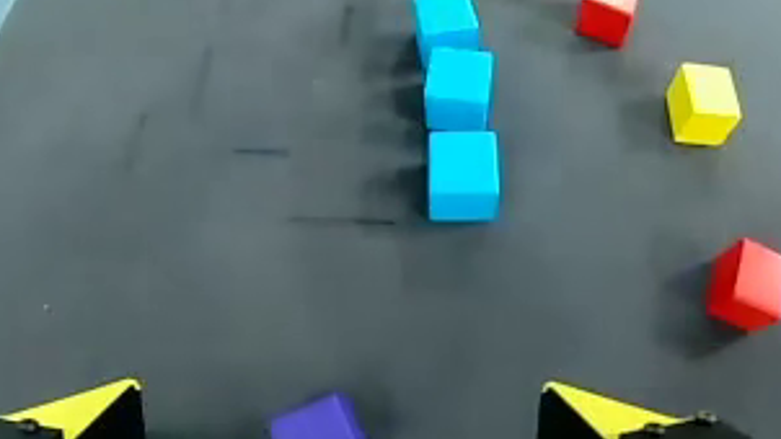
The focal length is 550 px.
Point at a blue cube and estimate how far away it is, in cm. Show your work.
Pixel: (464, 187)
Opposite edges: (464, 132), (464, 220)
Size in pixels = 220 - 132 = 88 px
Physical size ≈ 3.8 cm
Depth = focal length · physical size / size in pixels = 550 · 3.8 / 88 = 23.8 cm
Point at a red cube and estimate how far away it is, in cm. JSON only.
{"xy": [753, 272], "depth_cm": 18.2}
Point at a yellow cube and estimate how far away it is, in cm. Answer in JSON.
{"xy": [707, 114], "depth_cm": 21.9}
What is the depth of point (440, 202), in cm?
23.1
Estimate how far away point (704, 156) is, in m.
0.239
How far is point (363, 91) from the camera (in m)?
0.289
